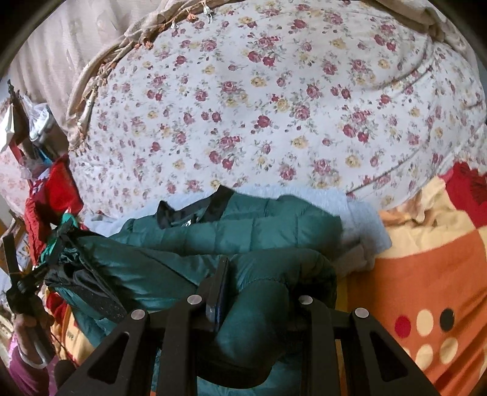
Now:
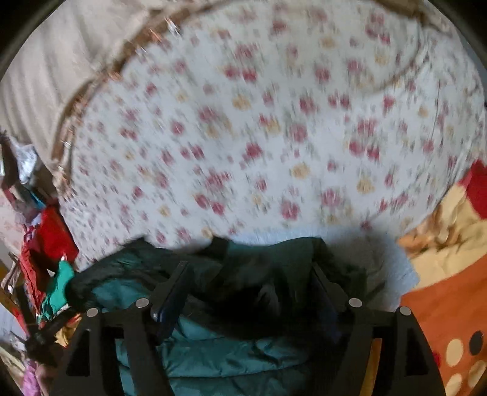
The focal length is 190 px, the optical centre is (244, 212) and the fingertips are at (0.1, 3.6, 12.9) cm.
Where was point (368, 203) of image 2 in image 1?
[353, 175]
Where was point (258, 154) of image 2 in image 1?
[267, 125]
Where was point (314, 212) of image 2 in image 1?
[307, 176]
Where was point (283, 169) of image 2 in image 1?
[286, 139]
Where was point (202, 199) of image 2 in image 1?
[214, 155]
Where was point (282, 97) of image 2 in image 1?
[293, 82]
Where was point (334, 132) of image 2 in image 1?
[332, 115]
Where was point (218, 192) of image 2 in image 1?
[229, 151]
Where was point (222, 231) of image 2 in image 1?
[228, 183]
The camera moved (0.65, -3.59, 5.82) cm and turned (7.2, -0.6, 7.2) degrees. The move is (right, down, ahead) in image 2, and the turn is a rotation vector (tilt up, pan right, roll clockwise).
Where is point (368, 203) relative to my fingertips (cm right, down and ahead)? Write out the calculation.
Same point in image 1: (353, 175)
Lens distortion: too large to triangulate
Depth by eye ≈ 23.1 cm
Right of the camera ≈ 17.9 cm
Down from the camera ≈ -1.3 cm
Offset = (right, down, depth) − fingertips = (17.9, -1.3, 23.1) − (0.1, 3.6, 12.9) = (17.8, -4.9, 10.2) cm
Would the fingertips close on that exact spot? no
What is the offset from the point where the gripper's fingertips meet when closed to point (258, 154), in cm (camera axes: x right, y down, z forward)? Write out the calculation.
Same point in image 1: (267, 125)
Lens distortion: small
With the camera's turn undone = (267, 125) rotated by (-7.2, 0.6, -7.2) degrees = (259, 150)
Disparity in y = 150 − 154 = -4 px, too small to triangulate
Depth by eye ≈ 27.0 cm
Right of the camera ≈ 2.2 cm
Down from the camera ≈ -8.5 cm
Offset = (right, down, depth) − fingertips = (2.2, -8.5, 27.0) − (0.1, 3.6, 12.9) = (2.1, -12.1, 14.1) cm
Would the fingertips close on that exact spot? no
